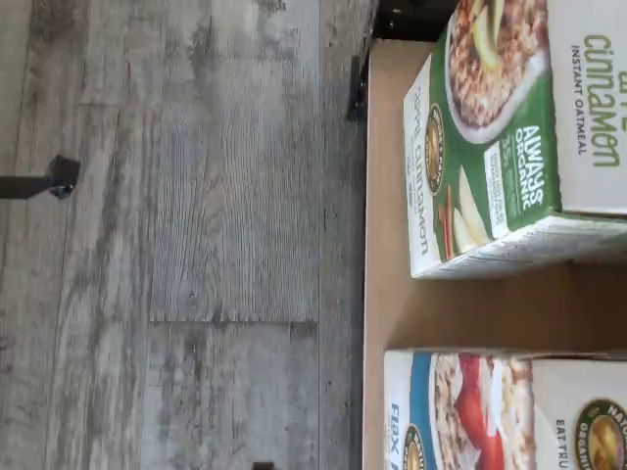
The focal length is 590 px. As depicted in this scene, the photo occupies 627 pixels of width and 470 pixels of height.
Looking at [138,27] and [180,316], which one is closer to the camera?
[180,316]

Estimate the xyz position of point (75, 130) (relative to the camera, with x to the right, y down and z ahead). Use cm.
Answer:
(-20.1, -9.4, 48.6)

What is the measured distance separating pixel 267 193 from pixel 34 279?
194mm

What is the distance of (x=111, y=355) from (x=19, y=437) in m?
0.09

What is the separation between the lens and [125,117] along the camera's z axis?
0.49 meters

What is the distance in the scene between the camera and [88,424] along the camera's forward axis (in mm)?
451

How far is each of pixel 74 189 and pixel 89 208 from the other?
0.064 ft

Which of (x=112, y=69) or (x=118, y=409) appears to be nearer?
(x=118, y=409)

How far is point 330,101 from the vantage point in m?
0.50

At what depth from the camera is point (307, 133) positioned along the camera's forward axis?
493 mm

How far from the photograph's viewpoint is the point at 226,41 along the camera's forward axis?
0.50 meters

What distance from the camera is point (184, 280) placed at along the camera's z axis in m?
0.47

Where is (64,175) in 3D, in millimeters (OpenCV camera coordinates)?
(-207, -56, 477)

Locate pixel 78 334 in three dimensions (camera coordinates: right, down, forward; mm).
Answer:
(-188, 69, 461)

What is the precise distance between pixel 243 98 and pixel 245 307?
0.17 meters

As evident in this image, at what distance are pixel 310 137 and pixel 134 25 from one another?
0.18m

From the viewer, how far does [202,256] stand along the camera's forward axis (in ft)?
1.55

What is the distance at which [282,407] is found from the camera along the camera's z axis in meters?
0.46

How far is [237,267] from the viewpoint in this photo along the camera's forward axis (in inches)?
18.58

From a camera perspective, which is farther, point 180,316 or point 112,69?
point 112,69

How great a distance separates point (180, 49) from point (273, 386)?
0.29 meters
